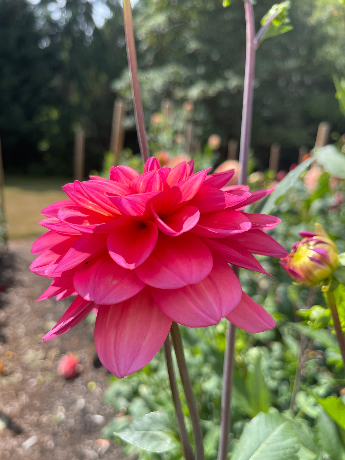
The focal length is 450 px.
Camera-to-point (314, 268) range?
[A] 0.302 metres
[B] 1.130 metres
[C] 0.469 metres
[D] 0.728 metres
A
Would you say the green leaf located at (150, 433) or the magenta petal located at (130, 334) is farther from the camera?
[A] the magenta petal
[B] the green leaf
B
Quick one: depth of the pink dahlia flower located at (151, 257)?
[A] 0.160 metres
[B] 0.255 metres
B
depth of point (259, 248)
[A] 1.513 metres
[B] 0.267 metres
[C] 0.475 metres
[D] 0.848 metres
B
How far apart are the pink dahlia flower located at (151, 257) and the green leaf located at (150, 433) in real space, point to point?
[A] 0.136 metres
[B] 0.326 metres
[C] 0.088 metres
[D] 0.211 metres
A
Depth reading at point (124, 281)?
[A] 0.361 metres
[B] 0.246 metres
B
i need the depth for point (133, 277)
[A] 0.249 metres
[B] 0.815 metres
[C] 0.450 metres
A
For the log: distance between point (259, 248) and the magenta petal located at (130, 334)?
[A] 0.048 metres
[B] 0.091 metres
B
